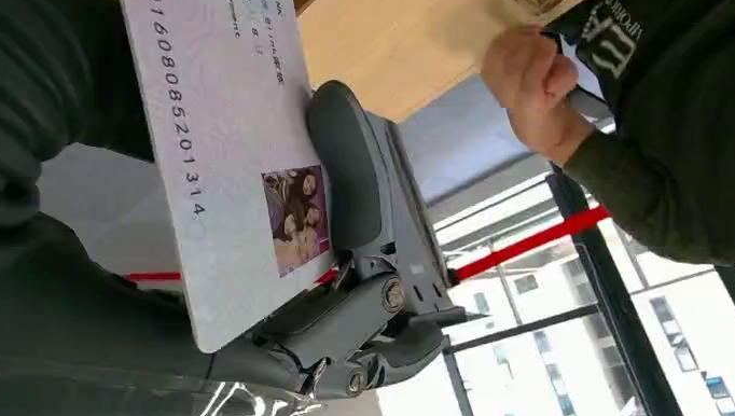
larger camera distance the spot at pixel (425, 267) or the spot at pixel (703, 15)	The spot at pixel (425, 267)
distance from camera to the spot at pixel (600, 51)	0.85 meters
depth at the spot at pixel (670, 230)	0.72 meters
